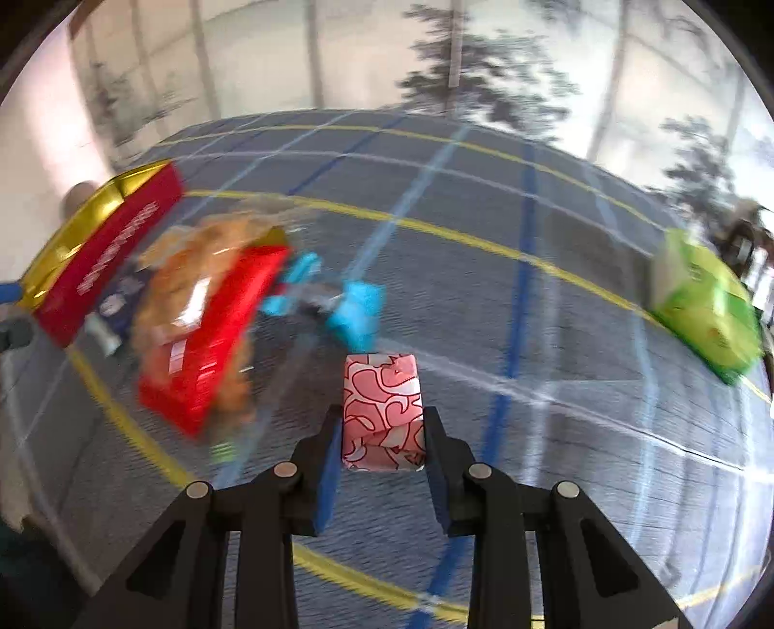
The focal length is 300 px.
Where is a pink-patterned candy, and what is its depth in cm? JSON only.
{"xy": [382, 438], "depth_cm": 10.1}
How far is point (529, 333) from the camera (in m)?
0.159
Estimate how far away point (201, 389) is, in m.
0.108
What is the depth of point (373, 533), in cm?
10.4
